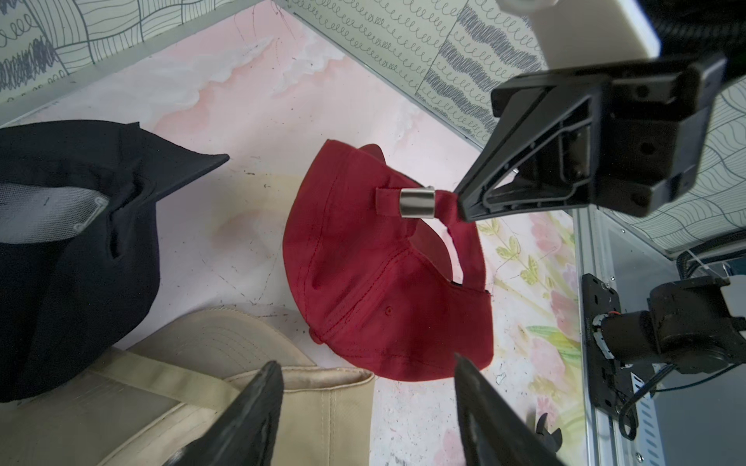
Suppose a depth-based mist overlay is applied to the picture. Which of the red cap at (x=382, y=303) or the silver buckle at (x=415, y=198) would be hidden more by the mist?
The red cap
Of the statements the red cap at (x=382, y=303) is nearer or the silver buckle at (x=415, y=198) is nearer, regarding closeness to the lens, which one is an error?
The red cap is nearer
